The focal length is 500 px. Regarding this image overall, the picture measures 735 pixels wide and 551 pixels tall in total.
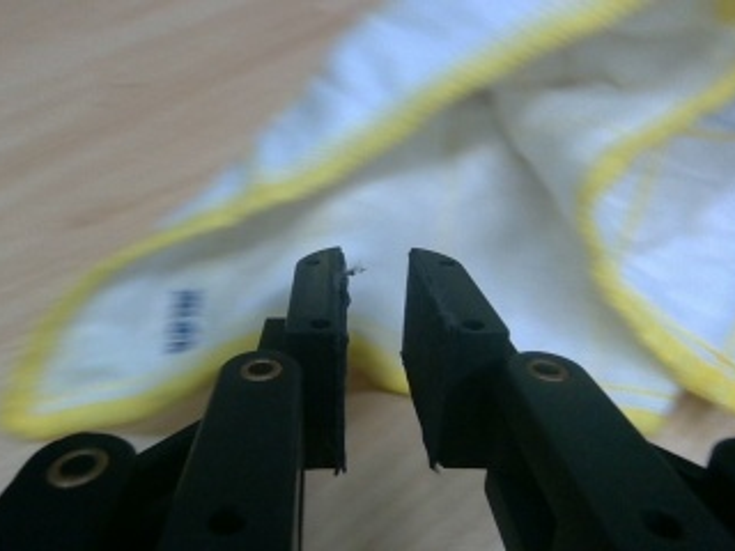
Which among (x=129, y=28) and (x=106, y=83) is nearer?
(x=106, y=83)

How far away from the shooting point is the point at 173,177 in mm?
178

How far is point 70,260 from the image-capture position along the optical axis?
15.7 centimetres

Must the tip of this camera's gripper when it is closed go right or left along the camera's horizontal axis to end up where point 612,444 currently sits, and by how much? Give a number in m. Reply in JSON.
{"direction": "right", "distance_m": 0.025}

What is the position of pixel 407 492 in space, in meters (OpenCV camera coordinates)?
(0.010, 0.055, 0.126)

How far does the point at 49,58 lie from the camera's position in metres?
0.211

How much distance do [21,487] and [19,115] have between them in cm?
19.6

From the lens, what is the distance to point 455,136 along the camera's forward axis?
0.177 metres

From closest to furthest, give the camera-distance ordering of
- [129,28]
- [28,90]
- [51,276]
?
[51,276]
[28,90]
[129,28]

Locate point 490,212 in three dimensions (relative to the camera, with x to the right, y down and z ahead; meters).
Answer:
(0.040, -0.021, 0.167)

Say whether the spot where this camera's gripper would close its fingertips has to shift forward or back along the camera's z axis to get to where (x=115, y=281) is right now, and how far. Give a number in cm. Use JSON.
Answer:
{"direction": "forward", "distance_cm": 3.6}

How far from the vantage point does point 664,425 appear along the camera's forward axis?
139 mm

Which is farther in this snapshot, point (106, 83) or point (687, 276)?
point (106, 83)

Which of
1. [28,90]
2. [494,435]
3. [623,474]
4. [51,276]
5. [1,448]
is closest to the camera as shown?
[623,474]

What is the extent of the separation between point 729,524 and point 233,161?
0.170 metres

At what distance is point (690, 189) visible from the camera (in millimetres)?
179

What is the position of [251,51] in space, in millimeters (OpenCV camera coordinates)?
(-52, -100, 218)

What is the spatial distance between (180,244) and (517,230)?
0.358 feet

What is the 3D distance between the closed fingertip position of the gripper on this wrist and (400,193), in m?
0.056

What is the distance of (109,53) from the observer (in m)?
0.215

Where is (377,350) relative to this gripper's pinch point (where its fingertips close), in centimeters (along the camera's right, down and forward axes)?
(0.2, 1.0, 0.6)

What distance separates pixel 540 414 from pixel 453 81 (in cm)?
8.1

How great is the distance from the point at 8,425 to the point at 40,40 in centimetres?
18.4

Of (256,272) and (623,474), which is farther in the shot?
(256,272)

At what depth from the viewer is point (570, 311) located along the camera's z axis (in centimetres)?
15.1

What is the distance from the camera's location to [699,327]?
0.494 feet
